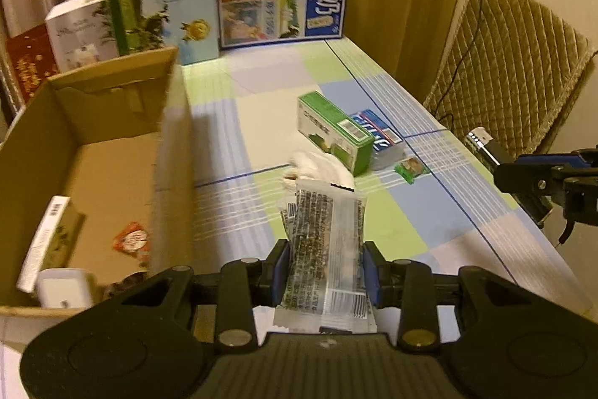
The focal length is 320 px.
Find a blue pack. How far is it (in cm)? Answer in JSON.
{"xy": [380, 139], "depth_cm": 40.1}
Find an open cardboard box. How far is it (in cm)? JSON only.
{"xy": [167, 139], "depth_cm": 24.0}
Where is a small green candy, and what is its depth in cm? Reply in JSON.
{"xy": [410, 168], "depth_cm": 39.3}
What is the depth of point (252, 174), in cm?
38.2
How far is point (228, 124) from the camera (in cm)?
44.5
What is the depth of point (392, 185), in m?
0.389
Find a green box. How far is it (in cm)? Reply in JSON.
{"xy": [331, 131], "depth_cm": 38.0}
